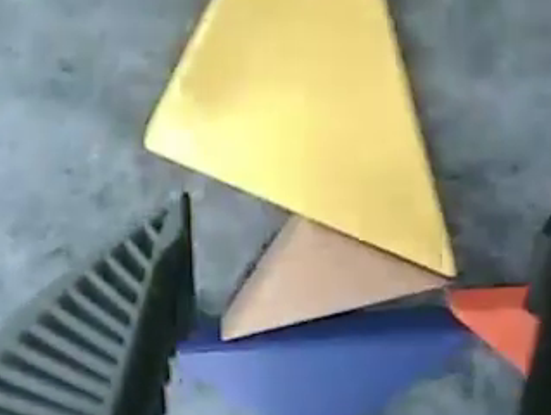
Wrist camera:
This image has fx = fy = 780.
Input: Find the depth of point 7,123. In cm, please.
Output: About 14.4 cm from the camera.
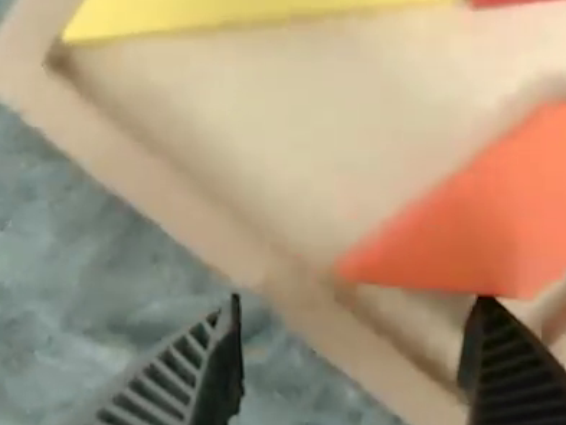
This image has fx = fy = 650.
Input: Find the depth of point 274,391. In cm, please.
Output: About 12.6 cm from the camera.
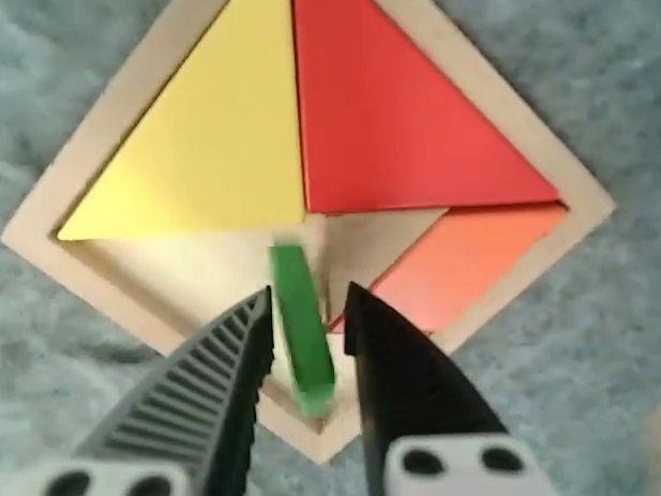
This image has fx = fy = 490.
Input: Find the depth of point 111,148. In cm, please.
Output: About 12.0 cm from the camera.
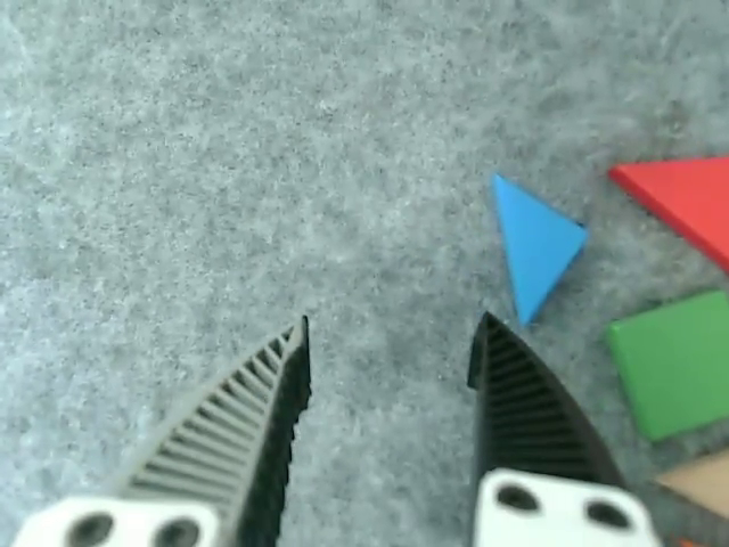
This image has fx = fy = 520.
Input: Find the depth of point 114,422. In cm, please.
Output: About 16.0 cm from the camera.
